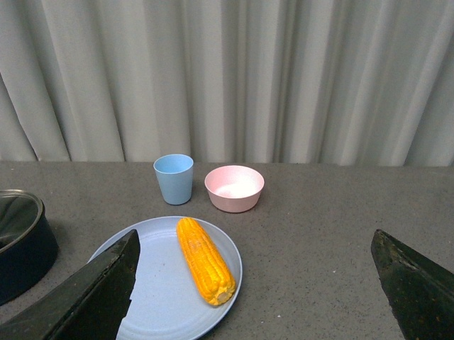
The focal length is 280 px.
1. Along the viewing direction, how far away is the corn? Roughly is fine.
384 mm
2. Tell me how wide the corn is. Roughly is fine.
48 mm
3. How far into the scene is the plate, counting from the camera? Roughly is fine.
406 mm
